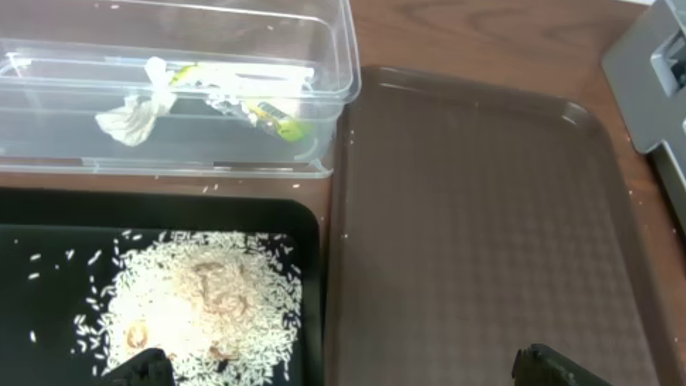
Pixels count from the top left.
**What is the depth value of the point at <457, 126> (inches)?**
About 19.0 inches.

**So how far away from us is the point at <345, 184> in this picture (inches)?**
16.4 inches.

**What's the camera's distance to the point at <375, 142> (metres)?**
About 0.449 metres from the camera.

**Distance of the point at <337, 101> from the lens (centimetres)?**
Roughly 33.5 centimetres.

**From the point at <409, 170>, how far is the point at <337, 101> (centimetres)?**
The distance is about 13.2 centimetres.

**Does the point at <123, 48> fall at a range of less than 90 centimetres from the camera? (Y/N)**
Y

